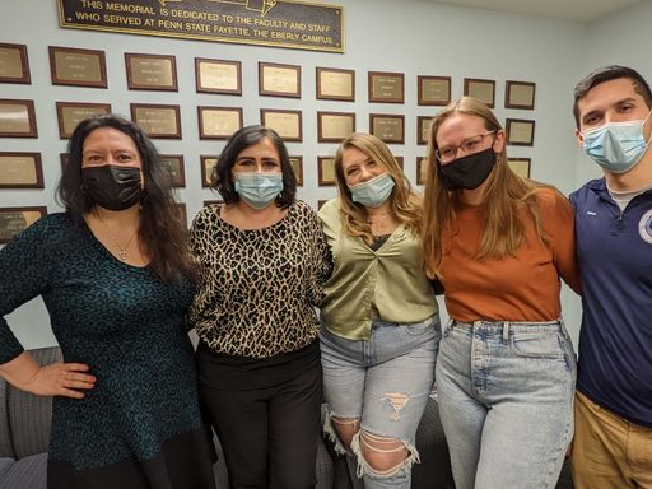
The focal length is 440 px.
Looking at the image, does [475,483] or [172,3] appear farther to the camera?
[172,3]

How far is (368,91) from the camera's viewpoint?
2326mm

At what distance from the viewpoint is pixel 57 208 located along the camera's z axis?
2.16 meters

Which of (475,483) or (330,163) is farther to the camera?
(330,163)

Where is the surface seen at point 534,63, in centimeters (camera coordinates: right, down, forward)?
(127, -110, 253)

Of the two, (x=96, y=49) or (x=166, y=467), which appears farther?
(x=96, y=49)

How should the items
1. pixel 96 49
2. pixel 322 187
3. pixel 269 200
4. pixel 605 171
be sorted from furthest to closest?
pixel 322 187, pixel 96 49, pixel 269 200, pixel 605 171

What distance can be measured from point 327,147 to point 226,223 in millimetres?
1066

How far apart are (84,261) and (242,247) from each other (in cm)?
41

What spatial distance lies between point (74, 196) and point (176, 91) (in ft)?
3.45

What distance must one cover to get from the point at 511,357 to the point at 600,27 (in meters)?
2.38

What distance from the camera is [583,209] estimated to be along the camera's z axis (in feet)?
3.97

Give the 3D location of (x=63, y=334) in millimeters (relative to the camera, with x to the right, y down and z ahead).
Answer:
(-690, 240, 1242)

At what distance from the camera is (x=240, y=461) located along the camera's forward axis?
1.42 meters

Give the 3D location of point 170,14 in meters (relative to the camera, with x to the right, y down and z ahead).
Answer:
(-0.68, -1.03, 2.06)

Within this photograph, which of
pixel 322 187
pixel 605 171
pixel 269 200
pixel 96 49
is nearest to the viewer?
pixel 605 171

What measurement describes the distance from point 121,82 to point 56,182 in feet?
1.76

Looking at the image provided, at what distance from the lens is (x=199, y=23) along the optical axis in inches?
82.1

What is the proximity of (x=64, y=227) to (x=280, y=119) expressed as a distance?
125 cm

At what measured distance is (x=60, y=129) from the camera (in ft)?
6.73

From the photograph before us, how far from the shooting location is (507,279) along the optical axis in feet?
3.85

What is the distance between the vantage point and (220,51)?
2.14 m

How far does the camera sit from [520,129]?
2.57 meters
